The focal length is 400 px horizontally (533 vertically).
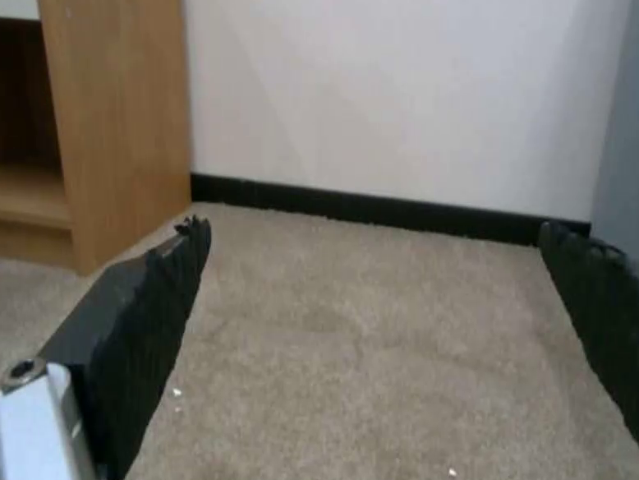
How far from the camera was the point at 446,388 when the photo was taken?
1.471 feet

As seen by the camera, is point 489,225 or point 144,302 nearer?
point 144,302

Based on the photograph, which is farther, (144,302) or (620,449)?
(620,449)

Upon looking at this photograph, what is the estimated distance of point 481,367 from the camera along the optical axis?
18.85 inches

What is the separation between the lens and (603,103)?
0.681 m

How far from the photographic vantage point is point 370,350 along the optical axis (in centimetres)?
50.2

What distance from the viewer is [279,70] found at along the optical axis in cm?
81.7

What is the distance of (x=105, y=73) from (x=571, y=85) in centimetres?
79.1

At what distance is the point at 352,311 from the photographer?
1.889ft

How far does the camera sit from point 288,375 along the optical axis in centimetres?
46.4

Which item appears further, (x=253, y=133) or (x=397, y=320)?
(x=253, y=133)

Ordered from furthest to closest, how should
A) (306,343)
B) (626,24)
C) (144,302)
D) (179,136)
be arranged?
1. (179,136)
2. (626,24)
3. (306,343)
4. (144,302)

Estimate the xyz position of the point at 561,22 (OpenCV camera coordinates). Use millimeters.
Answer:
(421, -284, 664)

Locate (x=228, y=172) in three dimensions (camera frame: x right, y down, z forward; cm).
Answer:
(-20.2, -11.4, 90.9)

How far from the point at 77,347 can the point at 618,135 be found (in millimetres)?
784

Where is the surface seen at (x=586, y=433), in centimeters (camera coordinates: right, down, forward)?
(27.5, 14.9, 39.3)

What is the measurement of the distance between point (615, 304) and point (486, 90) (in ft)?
2.362

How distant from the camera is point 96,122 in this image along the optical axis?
0.635 metres

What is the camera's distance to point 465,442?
0.386 m

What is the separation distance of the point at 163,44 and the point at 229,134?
18.2cm

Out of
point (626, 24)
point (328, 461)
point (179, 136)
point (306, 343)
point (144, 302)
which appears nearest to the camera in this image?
point (144, 302)

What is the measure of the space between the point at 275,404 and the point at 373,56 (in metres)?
0.542

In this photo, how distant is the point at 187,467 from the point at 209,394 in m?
0.078
